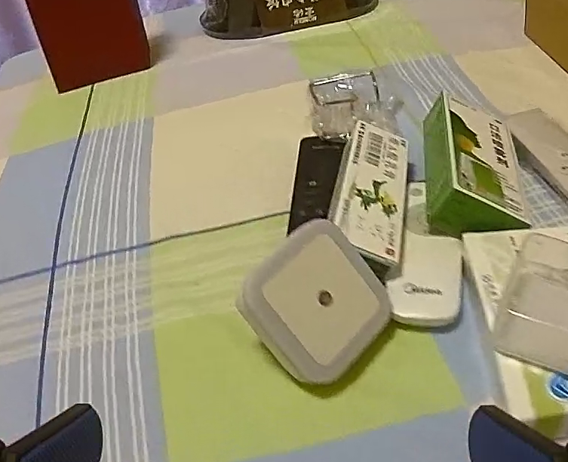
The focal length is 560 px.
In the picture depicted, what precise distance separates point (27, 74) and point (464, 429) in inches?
24.58

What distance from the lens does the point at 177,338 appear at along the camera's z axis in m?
0.305

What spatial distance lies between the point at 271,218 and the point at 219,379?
12.6 cm

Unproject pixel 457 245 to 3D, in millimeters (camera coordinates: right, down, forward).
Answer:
(100, 8, 313)

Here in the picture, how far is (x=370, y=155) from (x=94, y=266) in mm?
194

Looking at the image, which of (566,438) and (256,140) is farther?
(256,140)

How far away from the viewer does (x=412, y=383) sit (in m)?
0.263

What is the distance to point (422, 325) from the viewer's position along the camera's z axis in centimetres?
28.8

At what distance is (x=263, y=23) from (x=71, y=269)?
1.177ft

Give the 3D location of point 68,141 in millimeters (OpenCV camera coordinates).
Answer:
(-197, -84, 486)

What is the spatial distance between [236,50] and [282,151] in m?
0.203

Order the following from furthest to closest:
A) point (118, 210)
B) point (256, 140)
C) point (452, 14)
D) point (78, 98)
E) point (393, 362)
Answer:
1. point (452, 14)
2. point (78, 98)
3. point (256, 140)
4. point (118, 210)
5. point (393, 362)

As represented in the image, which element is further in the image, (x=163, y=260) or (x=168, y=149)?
(x=168, y=149)

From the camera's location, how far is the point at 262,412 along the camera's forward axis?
263 millimetres

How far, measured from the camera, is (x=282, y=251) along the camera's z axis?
0.262 metres

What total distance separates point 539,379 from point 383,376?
0.078 meters

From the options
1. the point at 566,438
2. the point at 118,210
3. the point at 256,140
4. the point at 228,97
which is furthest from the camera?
the point at 228,97

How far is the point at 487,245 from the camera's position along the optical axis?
0.293m

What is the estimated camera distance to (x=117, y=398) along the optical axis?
0.279 metres

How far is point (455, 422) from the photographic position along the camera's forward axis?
9.59 inches

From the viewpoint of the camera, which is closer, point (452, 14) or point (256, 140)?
point (256, 140)

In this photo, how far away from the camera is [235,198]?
1.283 ft

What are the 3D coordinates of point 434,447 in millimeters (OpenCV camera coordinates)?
(69, 97, 236)
